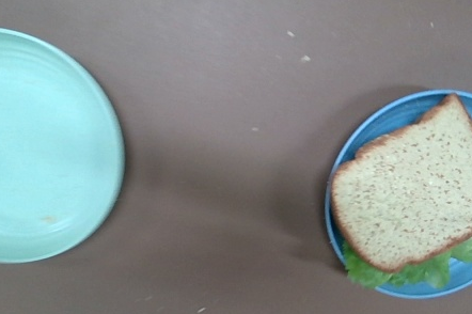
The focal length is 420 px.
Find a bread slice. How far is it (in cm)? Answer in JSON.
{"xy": [419, 189], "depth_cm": 33.8}
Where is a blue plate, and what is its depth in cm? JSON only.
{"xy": [6, 144], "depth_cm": 36.0}
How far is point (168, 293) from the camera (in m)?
0.405
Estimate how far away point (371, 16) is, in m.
0.354
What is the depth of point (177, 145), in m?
0.372
